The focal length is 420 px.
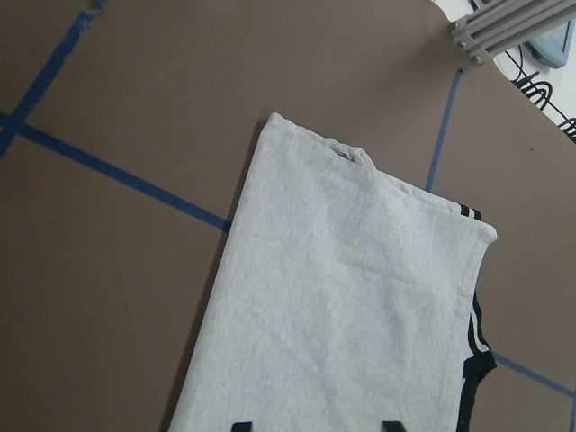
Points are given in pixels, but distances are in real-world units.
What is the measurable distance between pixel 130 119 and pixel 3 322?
178 millimetres

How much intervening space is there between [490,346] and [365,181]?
26.8 cm

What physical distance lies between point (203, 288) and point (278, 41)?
0.858ft

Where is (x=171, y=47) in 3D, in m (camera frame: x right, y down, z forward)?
(-0.105, -0.153, 0.374)

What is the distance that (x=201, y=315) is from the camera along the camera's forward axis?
35.1cm

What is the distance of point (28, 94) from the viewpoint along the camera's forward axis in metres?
0.311

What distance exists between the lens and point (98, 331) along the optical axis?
312mm

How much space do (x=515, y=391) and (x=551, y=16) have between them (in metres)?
0.455

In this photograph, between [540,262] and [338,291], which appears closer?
[338,291]

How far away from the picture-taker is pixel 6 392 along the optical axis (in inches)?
11.02

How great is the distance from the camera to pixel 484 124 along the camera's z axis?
58.2 centimetres

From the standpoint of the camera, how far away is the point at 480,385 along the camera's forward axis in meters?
0.502

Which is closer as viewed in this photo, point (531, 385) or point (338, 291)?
point (338, 291)

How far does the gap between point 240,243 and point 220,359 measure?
0.329 feet

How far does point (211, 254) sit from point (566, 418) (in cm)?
55.7

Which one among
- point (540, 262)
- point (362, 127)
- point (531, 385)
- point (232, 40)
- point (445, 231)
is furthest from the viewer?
point (540, 262)

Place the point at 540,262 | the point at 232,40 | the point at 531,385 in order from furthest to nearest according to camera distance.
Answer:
1. the point at 540,262
2. the point at 531,385
3. the point at 232,40

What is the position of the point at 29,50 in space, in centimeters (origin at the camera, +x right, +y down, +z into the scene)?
(-19.8, -12.8, 31.8)

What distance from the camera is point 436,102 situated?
53.9 centimetres

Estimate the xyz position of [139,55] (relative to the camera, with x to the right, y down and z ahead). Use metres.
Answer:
(-0.128, -0.140, 0.359)

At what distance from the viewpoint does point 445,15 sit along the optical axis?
57.3 cm

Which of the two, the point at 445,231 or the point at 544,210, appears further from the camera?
the point at 544,210

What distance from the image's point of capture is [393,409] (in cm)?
43.5
